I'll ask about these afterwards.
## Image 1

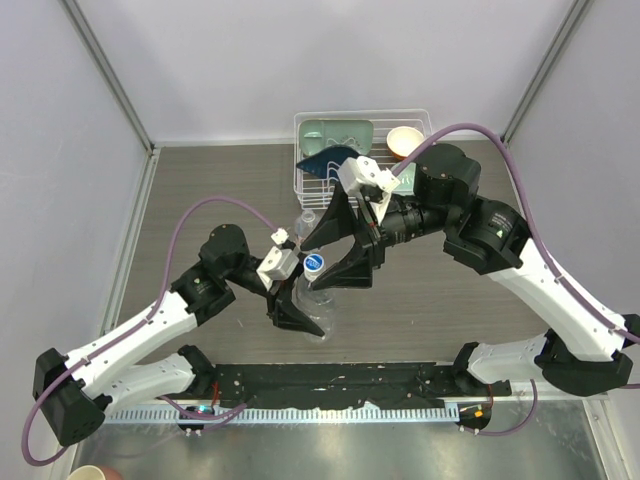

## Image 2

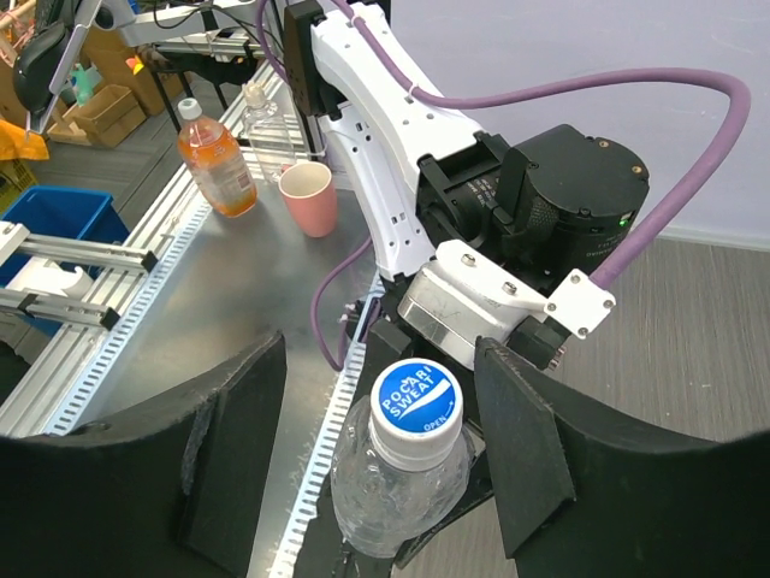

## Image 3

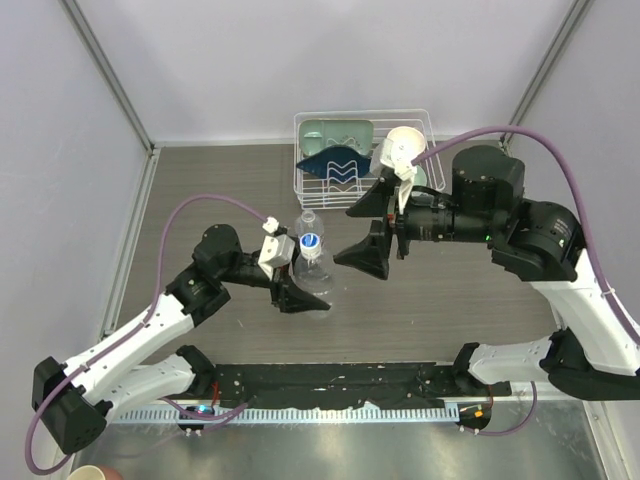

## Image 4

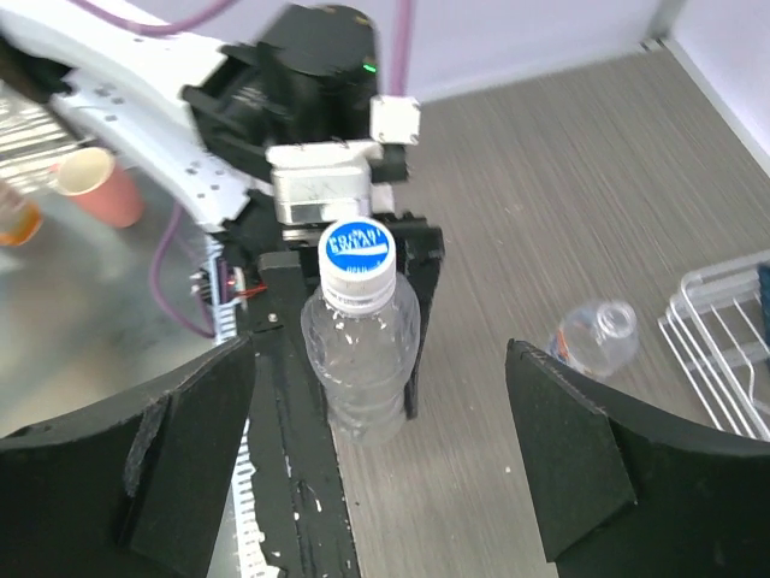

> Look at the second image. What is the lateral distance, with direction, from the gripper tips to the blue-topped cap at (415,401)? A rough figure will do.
right: 1cm
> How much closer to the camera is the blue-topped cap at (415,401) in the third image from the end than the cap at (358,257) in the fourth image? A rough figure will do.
3cm
